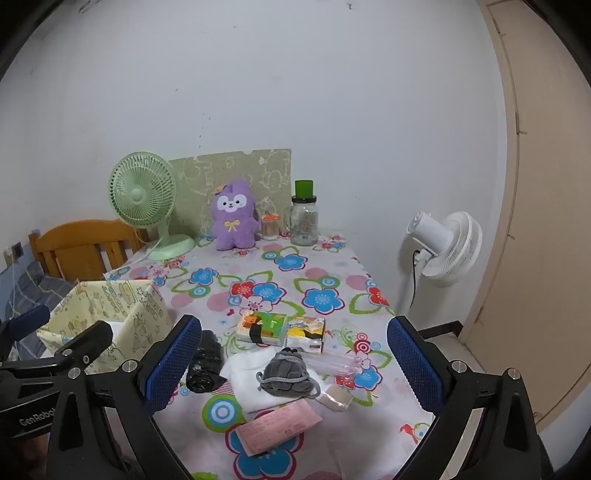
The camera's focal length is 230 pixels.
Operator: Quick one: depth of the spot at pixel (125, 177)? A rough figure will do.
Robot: It's roughly 46cm from the lens.
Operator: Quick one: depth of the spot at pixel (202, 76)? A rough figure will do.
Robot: It's roughly 54cm from the lens.
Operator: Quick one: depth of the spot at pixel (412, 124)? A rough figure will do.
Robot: It's roughly 66cm from the lens.
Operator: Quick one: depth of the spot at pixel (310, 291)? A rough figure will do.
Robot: It's roughly 46cm from the lens.
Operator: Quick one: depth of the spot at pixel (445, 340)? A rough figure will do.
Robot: It's roughly 112cm from the lens.
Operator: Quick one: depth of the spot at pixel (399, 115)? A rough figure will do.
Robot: It's roughly 65cm from the lens.
